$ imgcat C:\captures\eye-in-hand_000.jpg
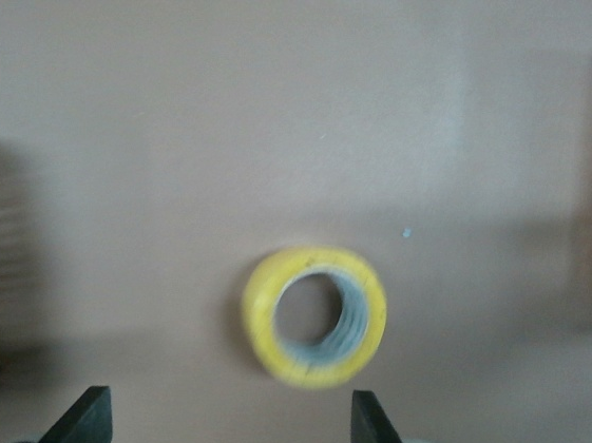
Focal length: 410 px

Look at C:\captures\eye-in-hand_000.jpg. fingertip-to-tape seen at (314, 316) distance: 21 centimetres
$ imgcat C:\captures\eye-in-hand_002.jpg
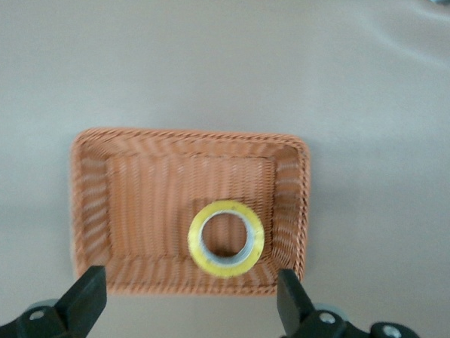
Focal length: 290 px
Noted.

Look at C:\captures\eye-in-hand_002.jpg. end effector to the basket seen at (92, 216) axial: 28 centimetres
